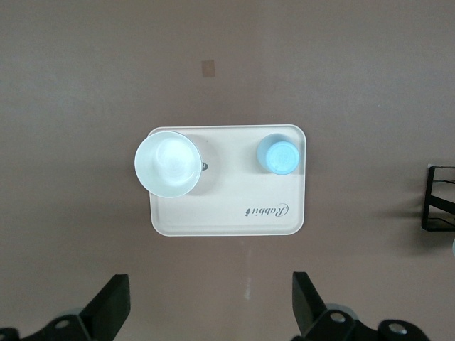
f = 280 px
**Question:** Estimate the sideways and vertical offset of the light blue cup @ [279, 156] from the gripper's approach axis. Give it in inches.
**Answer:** Move the gripper 3.6in right and 2.5in up.

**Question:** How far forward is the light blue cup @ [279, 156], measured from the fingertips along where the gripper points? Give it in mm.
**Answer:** 295mm along the approach axis.

